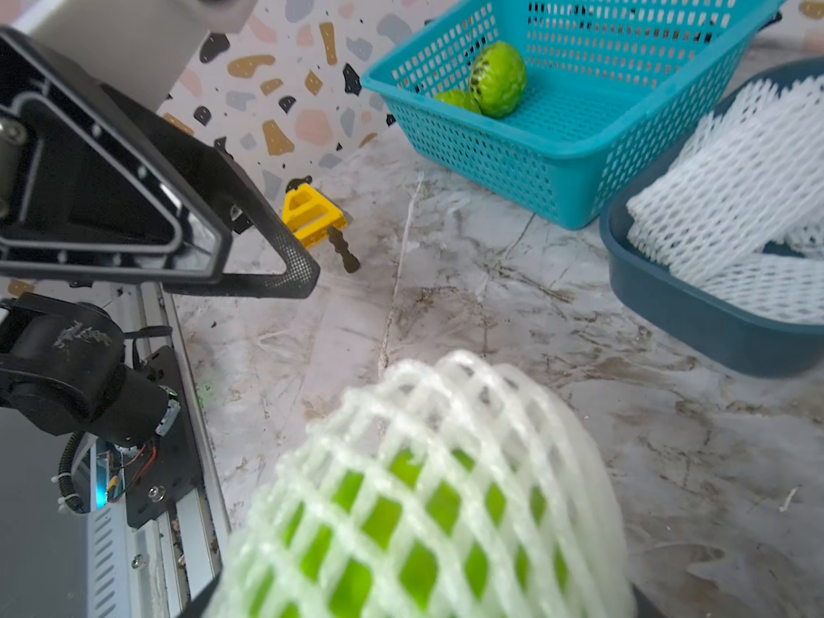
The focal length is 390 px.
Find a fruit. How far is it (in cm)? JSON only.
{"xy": [498, 78], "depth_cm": 46.5}
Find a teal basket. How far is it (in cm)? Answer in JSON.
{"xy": [630, 64], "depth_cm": 44.2}
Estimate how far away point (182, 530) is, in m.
0.333
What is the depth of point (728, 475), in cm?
23.1
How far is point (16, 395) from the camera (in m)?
0.293
